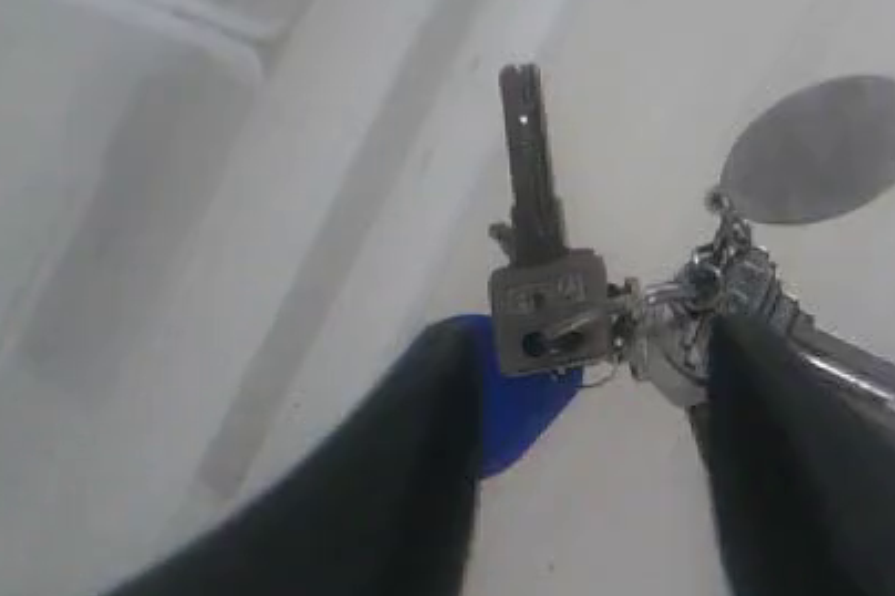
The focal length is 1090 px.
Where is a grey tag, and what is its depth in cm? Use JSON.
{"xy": [827, 149], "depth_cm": 28.1}
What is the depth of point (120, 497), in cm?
33.3
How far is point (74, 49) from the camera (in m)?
0.36
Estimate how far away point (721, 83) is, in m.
0.29
